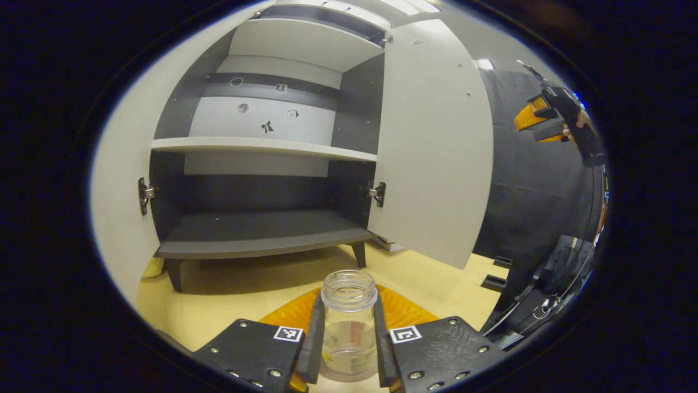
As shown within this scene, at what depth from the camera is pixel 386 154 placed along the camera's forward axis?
39.7cm

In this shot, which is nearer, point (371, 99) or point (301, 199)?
point (371, 99)

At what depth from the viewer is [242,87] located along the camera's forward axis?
39.0 centimetres

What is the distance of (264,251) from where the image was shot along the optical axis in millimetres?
289

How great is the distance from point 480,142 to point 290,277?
1.664ft

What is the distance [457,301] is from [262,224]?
53.8 cm

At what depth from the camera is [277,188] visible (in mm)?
562

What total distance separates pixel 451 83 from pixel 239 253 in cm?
55.7

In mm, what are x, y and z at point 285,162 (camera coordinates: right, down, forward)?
(-216, -146, 564)

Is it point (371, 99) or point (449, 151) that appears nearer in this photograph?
point (449, 151)

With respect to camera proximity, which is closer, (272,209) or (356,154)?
(356,154)

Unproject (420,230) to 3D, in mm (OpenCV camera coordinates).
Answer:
(145, 71, 324)

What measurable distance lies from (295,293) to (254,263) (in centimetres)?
16.0

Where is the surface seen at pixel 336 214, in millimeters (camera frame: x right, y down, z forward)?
(-37, 56, 557)

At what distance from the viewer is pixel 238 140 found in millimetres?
237

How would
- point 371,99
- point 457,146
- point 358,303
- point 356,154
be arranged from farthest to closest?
point 371,99 → point 356,154 → point 457,146 → point 358,303

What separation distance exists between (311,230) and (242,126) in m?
0.438

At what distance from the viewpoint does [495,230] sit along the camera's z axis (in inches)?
27.88

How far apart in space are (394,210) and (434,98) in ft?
0.973

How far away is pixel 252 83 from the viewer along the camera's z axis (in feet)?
1.330

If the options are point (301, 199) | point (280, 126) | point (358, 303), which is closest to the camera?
point (358, 303)

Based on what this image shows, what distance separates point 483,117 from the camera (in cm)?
19.7

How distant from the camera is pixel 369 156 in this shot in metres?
0.411
